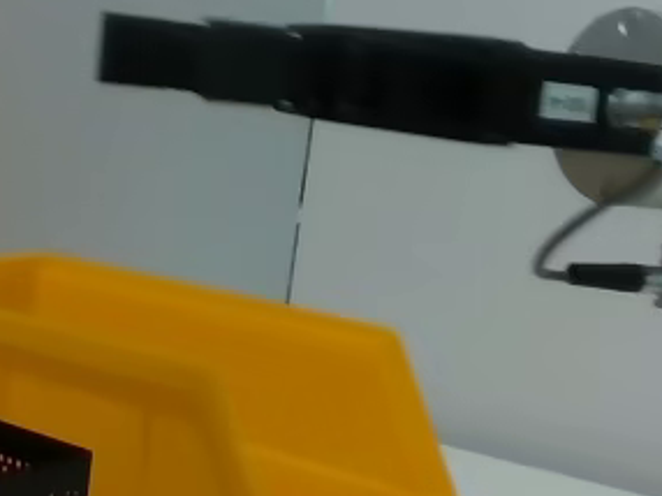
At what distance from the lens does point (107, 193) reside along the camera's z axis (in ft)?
2.48

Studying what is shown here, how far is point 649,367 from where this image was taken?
0.89m

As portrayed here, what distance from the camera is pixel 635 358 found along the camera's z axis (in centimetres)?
89.5

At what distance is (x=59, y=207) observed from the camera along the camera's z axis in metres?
0.72

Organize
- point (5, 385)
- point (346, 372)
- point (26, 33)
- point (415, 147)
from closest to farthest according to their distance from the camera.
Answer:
point (5, 385), point (346, 372), point (26, 33), point (415, 147)

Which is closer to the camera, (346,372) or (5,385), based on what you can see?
(5,385)

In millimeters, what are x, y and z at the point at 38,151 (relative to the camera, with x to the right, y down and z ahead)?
(-146, -48, 693)

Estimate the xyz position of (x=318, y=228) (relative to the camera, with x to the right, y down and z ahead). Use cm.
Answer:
(-0.9, -1.4, 96.9)

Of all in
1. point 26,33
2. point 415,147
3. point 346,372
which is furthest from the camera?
point 415,147

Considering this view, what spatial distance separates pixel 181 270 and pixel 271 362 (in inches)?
10.53

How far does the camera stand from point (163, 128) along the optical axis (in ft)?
2.61

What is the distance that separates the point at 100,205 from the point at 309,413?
22.8 centimetres

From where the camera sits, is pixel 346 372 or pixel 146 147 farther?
pixel 146 147

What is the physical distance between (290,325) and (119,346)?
0.13 meters

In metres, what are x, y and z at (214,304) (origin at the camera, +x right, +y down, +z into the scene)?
(-0.050, 0.024, 0.599)

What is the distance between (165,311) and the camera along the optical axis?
60.8 cm

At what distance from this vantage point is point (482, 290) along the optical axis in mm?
929

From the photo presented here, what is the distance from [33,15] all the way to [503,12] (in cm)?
35.0

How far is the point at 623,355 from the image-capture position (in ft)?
2.94

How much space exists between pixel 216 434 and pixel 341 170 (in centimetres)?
52.7

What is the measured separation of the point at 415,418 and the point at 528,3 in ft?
1.38

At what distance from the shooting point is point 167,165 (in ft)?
2.65

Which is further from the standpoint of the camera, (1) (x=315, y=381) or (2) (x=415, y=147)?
(2) (x=415, y=147)
